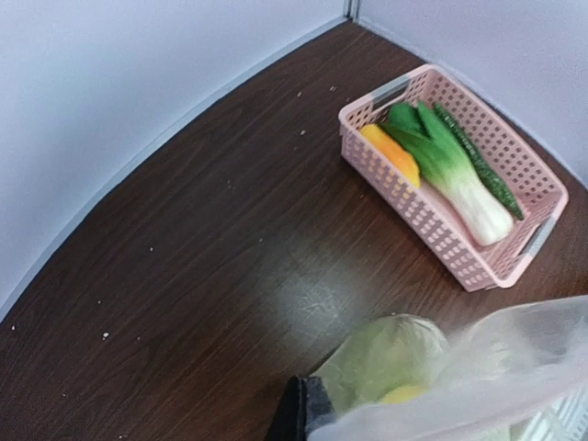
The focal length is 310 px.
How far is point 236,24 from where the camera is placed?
43.0 cm

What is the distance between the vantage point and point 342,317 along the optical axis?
1.183 ft

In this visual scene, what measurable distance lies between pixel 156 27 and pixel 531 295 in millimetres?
657

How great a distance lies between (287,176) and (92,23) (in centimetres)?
33.9

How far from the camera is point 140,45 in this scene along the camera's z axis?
332 millimetres

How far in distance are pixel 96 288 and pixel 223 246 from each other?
0.669 feet

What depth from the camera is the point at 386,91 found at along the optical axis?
38.6cm

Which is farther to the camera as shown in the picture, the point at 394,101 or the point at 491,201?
the point at 394,101

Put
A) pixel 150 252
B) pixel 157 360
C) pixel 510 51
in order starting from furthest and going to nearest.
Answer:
pixel 510 51
pixel 150 252
pixel 157 360

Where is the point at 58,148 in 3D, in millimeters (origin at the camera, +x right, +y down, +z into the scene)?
(-338, -113, 327)

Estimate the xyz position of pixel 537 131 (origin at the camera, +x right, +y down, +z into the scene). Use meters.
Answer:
(0.499, -0.208, 0.503)

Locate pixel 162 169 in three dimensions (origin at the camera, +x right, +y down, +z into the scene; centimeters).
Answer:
(-21.6, -9.3, 43.8)

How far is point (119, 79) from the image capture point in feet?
1.130

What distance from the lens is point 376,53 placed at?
0.535m

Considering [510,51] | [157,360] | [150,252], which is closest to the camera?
[157,360]

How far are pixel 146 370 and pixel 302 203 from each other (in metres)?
0.305

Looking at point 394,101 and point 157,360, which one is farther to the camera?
point 394,101

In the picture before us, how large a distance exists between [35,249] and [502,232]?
0.699 m

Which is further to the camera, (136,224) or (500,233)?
(136,224)

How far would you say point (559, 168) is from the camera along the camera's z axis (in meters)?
0.446

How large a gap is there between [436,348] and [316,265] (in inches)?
7.35

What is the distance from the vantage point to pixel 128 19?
0.952ft

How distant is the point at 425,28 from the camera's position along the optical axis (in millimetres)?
525
